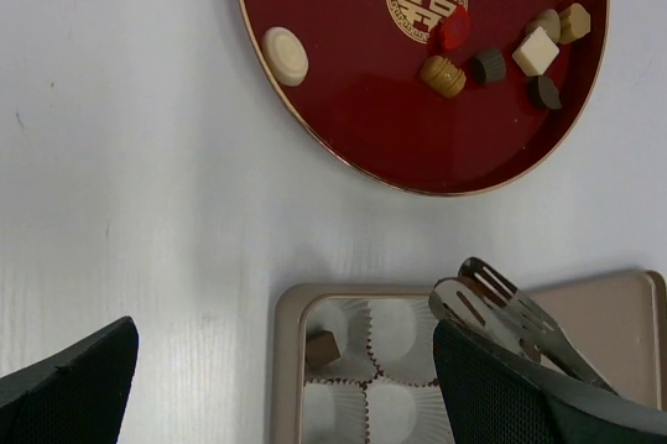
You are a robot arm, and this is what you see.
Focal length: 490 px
Best lateral move for the gripper to line up with the red plate at 361,25: right.
Shifting the red plate at 361,25 onto where the cream round candy at 282,47 is means going, along the camera's axes, 5.5 centimeters left, 2.9 centimeters down and 2.8 centimeters back.
